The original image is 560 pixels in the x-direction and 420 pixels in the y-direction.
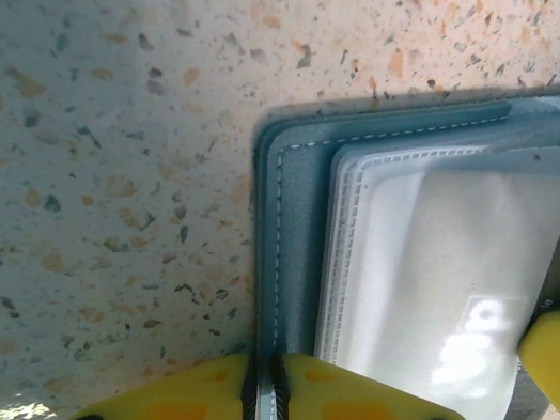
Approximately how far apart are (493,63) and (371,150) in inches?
1.52

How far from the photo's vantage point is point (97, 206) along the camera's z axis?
0.201 feet

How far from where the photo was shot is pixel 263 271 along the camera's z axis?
79 millimetres

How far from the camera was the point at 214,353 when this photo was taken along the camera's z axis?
85 mm

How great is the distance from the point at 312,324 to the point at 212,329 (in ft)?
0.071

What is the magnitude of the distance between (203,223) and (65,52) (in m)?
0.033

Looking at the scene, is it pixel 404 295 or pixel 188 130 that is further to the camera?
pixel 404 295

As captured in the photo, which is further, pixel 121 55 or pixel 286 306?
pixel 286 306

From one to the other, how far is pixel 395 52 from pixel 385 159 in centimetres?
2.0

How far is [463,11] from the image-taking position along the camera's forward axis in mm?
79

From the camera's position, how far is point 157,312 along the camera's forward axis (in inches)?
2.92

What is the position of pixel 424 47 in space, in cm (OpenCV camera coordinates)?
(2.7, -3.0, 7.8)

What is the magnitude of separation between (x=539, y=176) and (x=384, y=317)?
4.4 centimetres

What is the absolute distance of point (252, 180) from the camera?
0.072 m

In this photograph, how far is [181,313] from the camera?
77mm

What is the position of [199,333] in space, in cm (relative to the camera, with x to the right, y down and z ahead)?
(-1.6, 2.4, 8.1)

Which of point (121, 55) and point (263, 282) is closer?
point (121, 55)

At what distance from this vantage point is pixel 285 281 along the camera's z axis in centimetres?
8.2

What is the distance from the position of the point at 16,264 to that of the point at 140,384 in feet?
0.115

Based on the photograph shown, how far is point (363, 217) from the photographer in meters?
0.076

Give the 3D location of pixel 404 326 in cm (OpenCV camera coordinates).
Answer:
(2.7, 2.5, 9.1)
